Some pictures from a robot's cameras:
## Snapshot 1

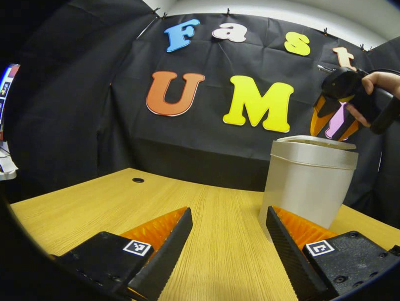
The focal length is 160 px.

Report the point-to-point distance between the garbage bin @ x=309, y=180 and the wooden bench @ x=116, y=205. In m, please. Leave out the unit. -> 0.471
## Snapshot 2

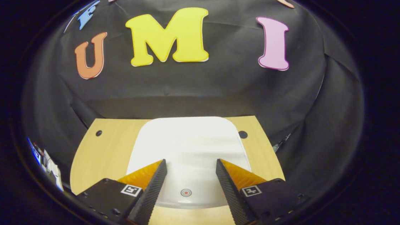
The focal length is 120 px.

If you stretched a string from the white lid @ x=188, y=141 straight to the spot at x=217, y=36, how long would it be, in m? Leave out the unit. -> 0.440
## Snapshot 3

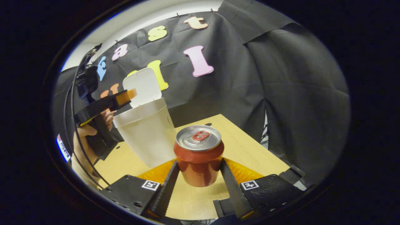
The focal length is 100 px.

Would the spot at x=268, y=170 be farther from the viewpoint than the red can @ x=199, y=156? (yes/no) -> yes
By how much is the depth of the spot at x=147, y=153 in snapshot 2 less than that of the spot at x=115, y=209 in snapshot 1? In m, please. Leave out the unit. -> 0.170
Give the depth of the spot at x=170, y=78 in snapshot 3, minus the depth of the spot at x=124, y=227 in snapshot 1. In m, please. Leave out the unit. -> 0.414
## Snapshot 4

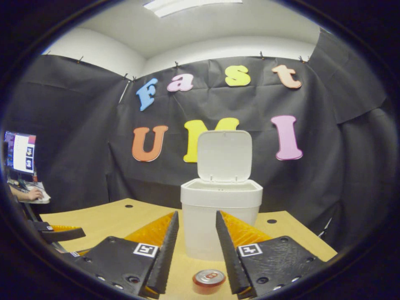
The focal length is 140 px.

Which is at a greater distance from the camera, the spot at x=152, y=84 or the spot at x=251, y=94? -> spot at x=152, y=84
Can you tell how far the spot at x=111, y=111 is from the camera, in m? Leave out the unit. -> 0.984
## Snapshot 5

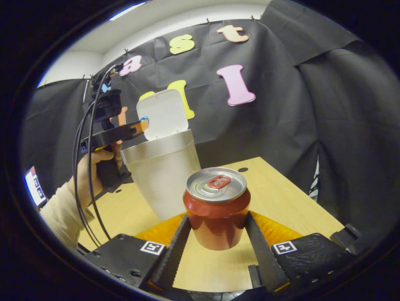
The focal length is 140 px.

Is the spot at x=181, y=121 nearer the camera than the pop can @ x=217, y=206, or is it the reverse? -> pop can @ x=217, y=206
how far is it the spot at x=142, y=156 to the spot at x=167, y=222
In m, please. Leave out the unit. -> 0.253
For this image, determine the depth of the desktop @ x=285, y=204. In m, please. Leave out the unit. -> 0.295
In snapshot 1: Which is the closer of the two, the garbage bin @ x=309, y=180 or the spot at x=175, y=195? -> garbage bin @ x=309, y=180
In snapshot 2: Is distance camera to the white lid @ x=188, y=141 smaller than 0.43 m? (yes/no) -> yes
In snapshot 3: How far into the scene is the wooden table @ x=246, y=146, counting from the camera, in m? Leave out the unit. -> 0.343
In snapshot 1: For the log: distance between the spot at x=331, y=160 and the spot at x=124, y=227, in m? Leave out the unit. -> 0.457
